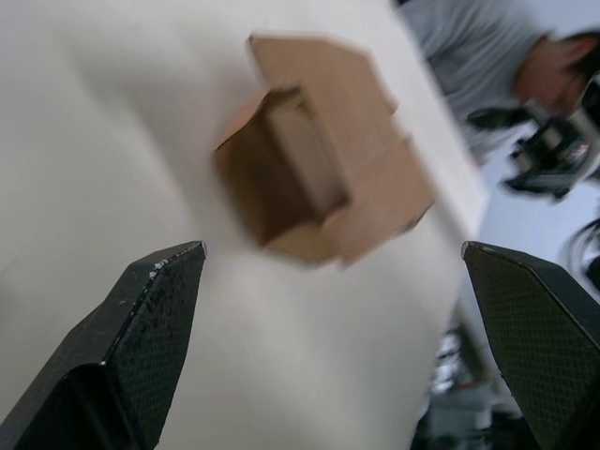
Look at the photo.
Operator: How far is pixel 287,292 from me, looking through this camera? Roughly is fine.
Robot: approximately 7 in
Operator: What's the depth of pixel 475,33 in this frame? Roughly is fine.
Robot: approximately 34 in
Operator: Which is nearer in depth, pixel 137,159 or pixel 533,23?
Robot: pixel 137,159
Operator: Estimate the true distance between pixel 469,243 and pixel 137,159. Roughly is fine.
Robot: approximately 5 in
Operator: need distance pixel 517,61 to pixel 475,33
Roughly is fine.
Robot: approximately 5 in
